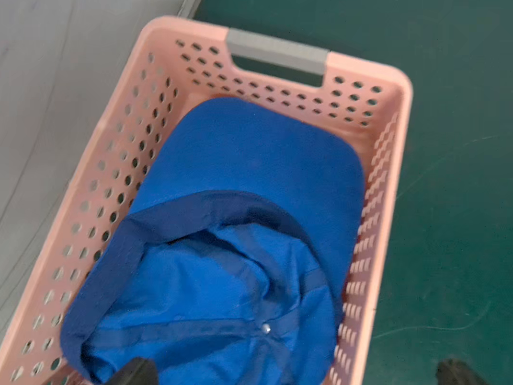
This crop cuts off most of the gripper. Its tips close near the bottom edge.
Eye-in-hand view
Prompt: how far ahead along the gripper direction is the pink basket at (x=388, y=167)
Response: 143 mm

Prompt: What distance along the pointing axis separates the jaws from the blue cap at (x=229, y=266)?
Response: 141 mm

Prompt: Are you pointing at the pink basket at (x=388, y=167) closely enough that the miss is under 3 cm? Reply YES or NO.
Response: NO

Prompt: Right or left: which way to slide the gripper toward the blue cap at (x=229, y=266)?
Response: Left

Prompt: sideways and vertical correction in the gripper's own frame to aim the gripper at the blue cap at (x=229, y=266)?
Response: Left: 52 mm; down: 74 mm

